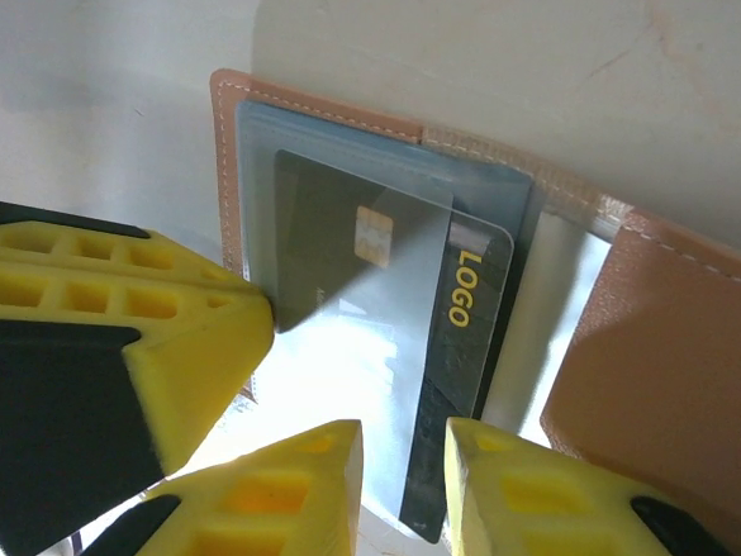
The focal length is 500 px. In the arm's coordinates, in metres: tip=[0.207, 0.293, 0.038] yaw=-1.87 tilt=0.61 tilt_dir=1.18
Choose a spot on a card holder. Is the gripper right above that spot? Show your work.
Card holder: pixel (677, 398)
Going straight down, the gripper lands at: (440, 406)
Offset right in the picture: about 0.041 m
Offset up in the picture: about 0.021 m
Picture right, in the arm's axes = (cos(yaw), sin(yaw)) = (cos(-1.87), sin(-1.87)) = (-0.295, -0.956)
Picture up, in the arm's axes = (-sin(yaw), cos(yaw)) = (0.956, -0.295)
Move = offset right * picture right + offset up * picture up = 0.041 * (-0.295, -0.956) + 0.021 * (0.956, -0.295) = (0.008, -0.045) m
Goal = tip + move = (0.207, 0.293) + (0.008, -0.045) = (0.215, 0.248) m
Length of the move = sqrt(0.008^2 + (-0.045)^2) = 0.046 m
Lined up (within 0.02 m)? 0.046 >= 0.02, so no
